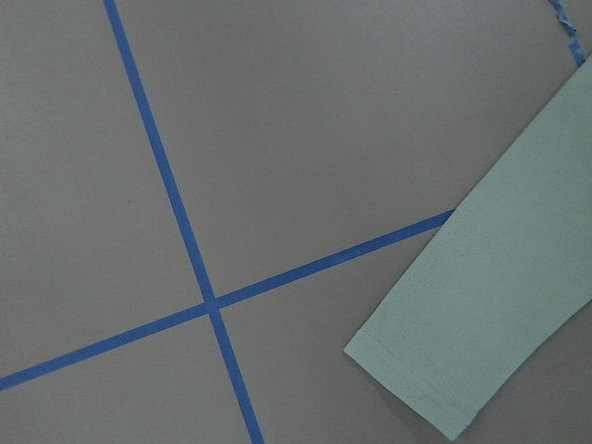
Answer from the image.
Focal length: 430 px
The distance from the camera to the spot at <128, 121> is 39.1 centimeters.
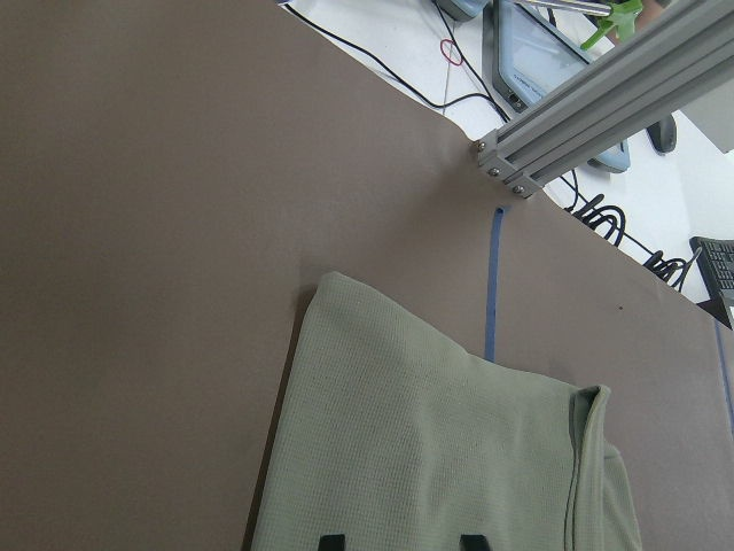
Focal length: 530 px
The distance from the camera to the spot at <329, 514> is 28.6 centimeters.
